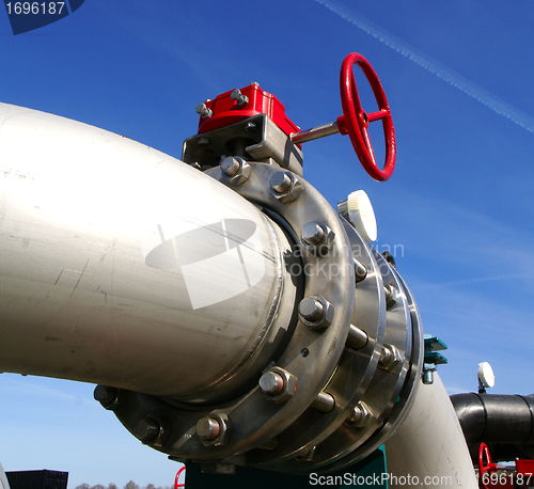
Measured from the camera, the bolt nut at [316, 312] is eighty-two centimetres away.
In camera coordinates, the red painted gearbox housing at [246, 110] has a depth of one hundred five centimetres.
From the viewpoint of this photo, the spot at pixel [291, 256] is eighty-eight centimetres away.
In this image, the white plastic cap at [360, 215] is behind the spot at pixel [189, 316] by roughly forty-one centimetres.
